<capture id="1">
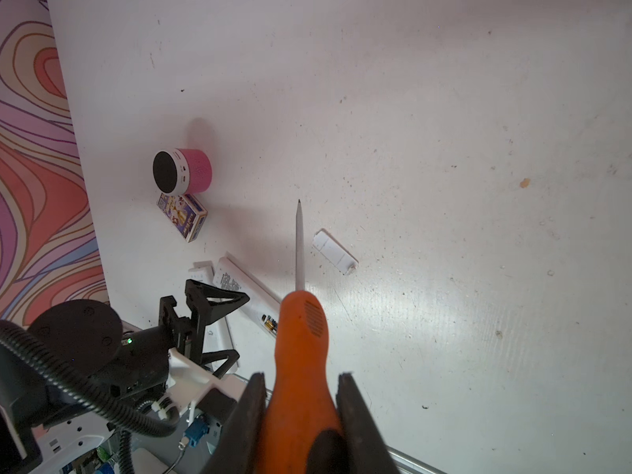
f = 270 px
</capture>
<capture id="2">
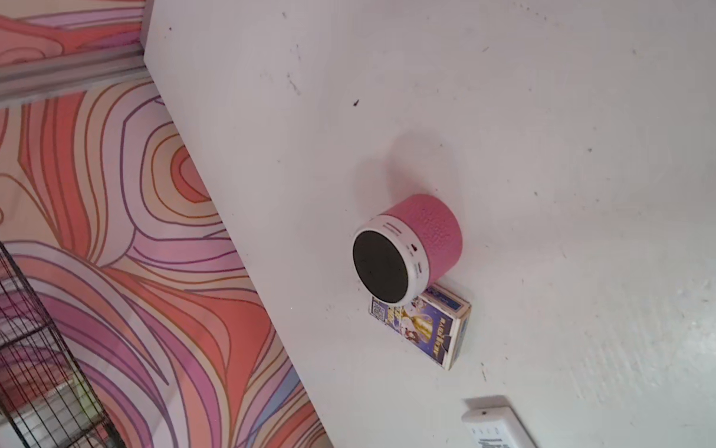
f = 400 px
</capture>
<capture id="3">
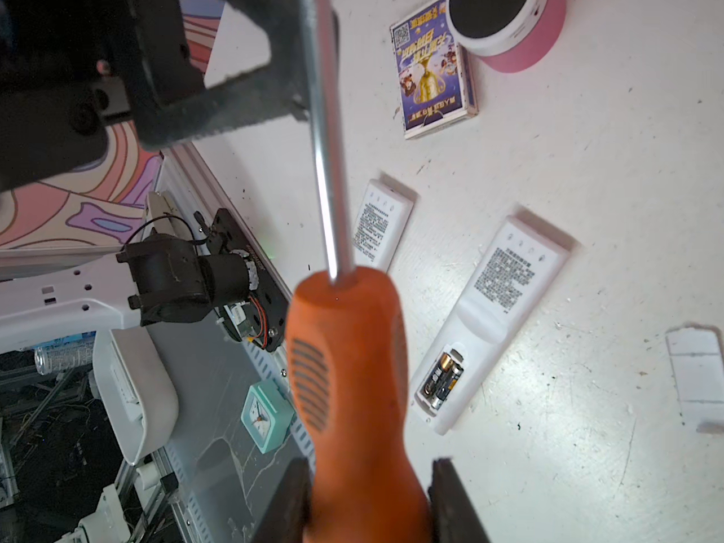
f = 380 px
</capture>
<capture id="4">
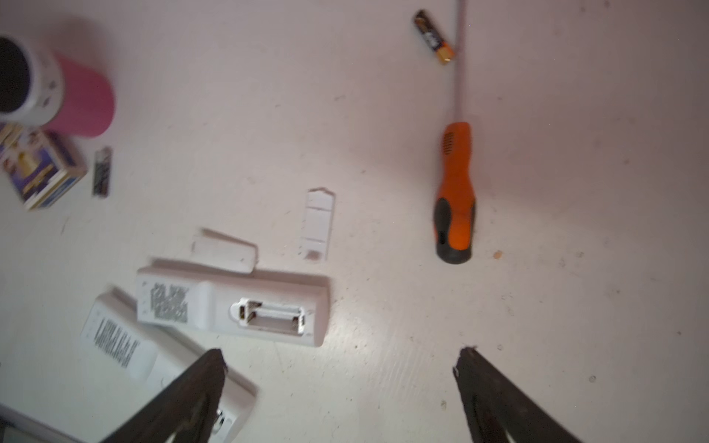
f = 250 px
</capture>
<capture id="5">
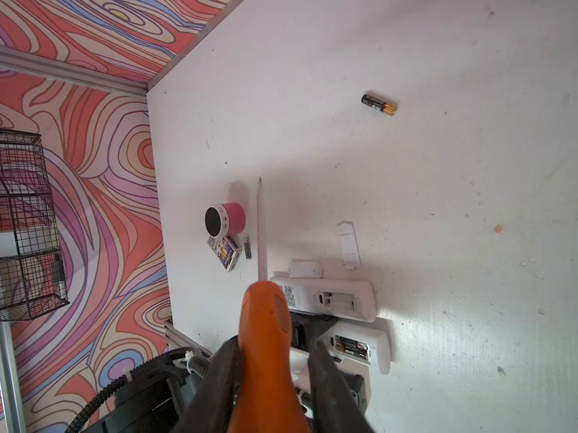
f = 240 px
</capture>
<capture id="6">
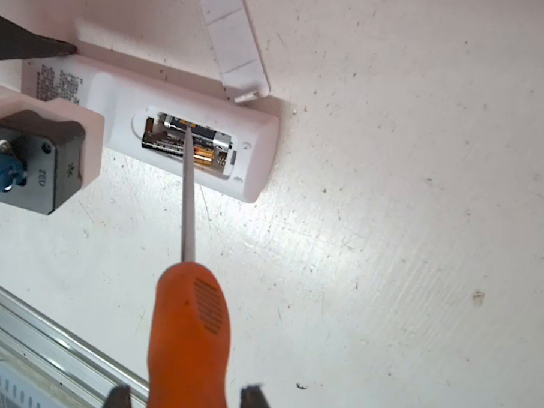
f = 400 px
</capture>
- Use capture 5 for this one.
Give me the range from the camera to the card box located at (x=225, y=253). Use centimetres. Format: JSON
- {"answer_cm": 50.8}
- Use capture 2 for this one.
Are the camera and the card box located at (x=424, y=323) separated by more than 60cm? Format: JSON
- {"answer": false}
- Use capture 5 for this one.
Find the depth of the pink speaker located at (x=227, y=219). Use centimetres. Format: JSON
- {"answer_cm": 44.9}
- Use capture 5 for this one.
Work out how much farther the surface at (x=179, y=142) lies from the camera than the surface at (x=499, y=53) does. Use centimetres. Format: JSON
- {"answer_cm": 38.5}
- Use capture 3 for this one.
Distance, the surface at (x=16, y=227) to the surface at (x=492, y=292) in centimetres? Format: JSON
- {"answer_cm": 73.4}
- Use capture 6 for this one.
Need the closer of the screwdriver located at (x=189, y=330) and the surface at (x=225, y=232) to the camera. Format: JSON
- {"answer": "screwdriver located at (x=189, y=330)"}
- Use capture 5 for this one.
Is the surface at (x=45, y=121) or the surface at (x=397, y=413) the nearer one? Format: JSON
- {"answer": "surface at (x=397, y=413)"}
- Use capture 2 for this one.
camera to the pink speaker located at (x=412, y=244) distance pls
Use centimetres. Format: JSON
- {"answer_cm": 26.5}
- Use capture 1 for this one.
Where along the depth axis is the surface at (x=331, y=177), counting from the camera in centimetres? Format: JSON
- {"answer_cm": 31.3}
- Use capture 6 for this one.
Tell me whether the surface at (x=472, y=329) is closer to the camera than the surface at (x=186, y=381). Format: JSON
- {"answer": false}
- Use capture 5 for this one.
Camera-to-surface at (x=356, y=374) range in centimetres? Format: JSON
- {"answer_cm": 24.0}
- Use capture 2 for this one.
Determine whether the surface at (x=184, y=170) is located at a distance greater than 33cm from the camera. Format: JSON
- {"answer": true}
